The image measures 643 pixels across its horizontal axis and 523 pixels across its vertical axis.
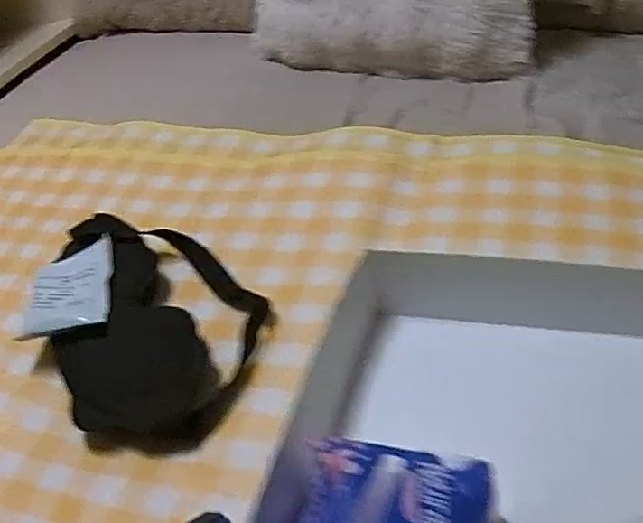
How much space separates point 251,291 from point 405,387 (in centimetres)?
15.5

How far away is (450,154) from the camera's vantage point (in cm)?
59.6

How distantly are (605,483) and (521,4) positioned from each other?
0.58 metres

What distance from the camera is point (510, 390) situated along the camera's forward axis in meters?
0.37

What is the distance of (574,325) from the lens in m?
0.40

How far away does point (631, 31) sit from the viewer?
31.86 inches

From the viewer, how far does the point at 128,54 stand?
0.94 m

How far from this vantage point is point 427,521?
0.24 m

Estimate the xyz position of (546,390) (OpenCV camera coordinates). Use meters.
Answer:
(0.129, 0.074, 0.366)

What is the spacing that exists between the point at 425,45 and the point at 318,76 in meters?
0.14

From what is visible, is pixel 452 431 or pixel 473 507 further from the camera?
pixel 452 431

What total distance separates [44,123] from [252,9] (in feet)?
1.11

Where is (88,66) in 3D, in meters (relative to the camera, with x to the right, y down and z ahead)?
(-0.350, -0.290, 0.927)

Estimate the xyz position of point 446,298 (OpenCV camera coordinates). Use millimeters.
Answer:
(79, 23, 421)

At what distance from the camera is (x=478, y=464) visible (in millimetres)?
275

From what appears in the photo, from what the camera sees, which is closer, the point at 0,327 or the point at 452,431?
the point at 452,431

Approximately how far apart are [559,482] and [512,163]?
0.32 metres

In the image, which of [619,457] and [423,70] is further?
[423,70]

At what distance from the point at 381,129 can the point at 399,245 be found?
17.9cm

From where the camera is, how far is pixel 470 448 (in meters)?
0.34

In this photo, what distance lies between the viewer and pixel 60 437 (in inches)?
15.97

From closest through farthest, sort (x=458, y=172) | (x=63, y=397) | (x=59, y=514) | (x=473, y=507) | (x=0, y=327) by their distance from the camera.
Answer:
1. (x=473, y=507)
2. (x=59, y=514)
3. (x=63, y=397)
4. (x=0, y=327)
5. (x=458, y=172)

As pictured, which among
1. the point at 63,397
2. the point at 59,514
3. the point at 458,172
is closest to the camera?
the point at 59,514
